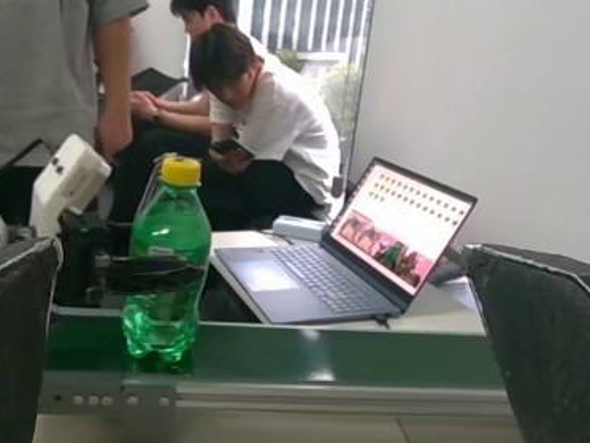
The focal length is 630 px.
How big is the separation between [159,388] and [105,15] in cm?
86.7

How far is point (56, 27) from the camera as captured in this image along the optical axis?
1.04m

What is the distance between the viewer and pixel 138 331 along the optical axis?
47.3 centimetres

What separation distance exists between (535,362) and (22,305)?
2.75 inches

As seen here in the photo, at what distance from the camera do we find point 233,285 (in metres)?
1.21

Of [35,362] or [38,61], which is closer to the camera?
[35,362]

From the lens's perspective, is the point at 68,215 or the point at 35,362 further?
the point at 68,215

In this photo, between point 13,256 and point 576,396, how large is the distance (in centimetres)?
7.4

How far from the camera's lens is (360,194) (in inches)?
52.67

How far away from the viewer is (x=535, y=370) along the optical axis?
91 mm

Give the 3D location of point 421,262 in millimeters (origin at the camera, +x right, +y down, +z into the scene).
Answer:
(220, 72, 1157)

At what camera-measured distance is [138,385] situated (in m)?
0.45

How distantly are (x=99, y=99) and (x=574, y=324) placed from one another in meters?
1.21

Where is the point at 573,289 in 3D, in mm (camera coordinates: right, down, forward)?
(34, 8, 83)

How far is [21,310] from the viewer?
0.08 meters

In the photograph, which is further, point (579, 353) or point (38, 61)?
point (38, 61)

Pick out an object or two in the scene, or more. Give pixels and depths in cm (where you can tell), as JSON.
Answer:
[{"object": "bottle", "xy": [170, 232], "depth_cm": 45.5}, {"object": "conveyor", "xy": [348, 359]}, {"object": "laptop", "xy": [348, 245], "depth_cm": 133.6}]

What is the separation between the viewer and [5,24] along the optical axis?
1001 millimetres
